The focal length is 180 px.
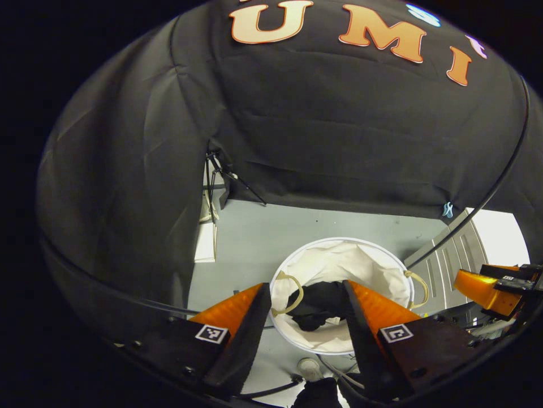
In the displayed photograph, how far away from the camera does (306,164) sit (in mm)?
912

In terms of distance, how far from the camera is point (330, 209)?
1.098 m

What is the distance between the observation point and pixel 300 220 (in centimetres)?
107.2

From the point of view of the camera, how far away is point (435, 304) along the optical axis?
0.428m

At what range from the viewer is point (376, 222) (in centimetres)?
101.5

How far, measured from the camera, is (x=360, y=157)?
0.782 meters

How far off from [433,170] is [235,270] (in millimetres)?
1224

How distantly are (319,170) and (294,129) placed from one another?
0.984ft

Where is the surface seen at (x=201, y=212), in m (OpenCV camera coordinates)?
(-0.429, 0.058, 1.047)

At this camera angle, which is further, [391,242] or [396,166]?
[391,242]

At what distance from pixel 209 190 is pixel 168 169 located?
341 mm

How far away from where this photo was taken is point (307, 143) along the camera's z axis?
2.631ft

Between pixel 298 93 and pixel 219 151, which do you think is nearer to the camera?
pixel 298 93

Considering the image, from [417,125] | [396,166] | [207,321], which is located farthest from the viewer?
[396,166]

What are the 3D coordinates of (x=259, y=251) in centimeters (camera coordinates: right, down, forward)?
(-7.5, 30.1, 98.1)

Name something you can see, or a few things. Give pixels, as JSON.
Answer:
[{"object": "crumpled black garment", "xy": [319, 306]}, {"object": "round white laundry hamper", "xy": [339, 253]}]

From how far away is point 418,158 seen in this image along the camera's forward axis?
633 millimetres

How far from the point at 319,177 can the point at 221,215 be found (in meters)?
0.661
